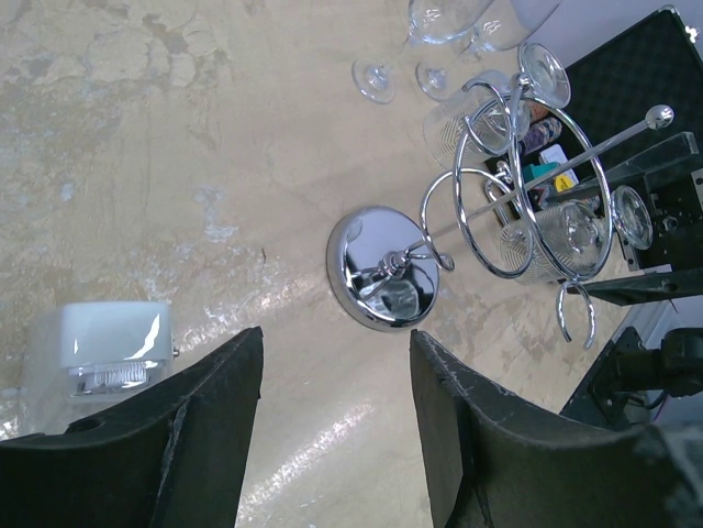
depth of the spot at (x=214, y=510):
9.6 cm
depth of the spot at (x=269, y=487):
36.7 cm
depth of the spot at (x=469, y=59):
72.7 cm
depth of the spot at (x=149, y=68):
41.2 cm
depth of the spot at (x=255, y=97):
46.9 cm
